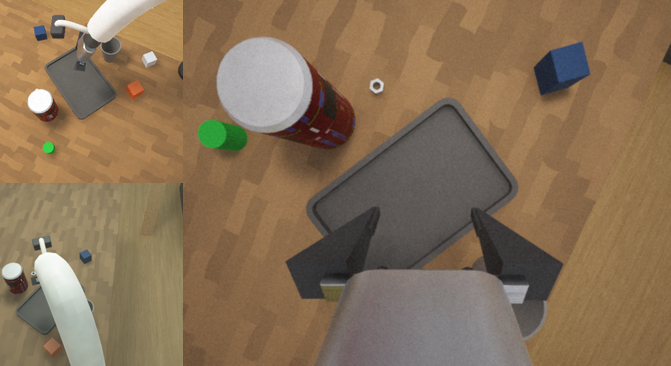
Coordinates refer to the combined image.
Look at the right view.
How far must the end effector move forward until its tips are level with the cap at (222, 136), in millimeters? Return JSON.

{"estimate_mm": 120}

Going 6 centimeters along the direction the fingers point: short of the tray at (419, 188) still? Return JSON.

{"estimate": true}

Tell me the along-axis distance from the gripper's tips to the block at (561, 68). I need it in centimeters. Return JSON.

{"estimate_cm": 14.8}

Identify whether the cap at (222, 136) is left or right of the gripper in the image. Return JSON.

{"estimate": "left"}

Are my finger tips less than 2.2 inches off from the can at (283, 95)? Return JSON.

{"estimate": false}

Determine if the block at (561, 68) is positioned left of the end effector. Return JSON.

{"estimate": false}

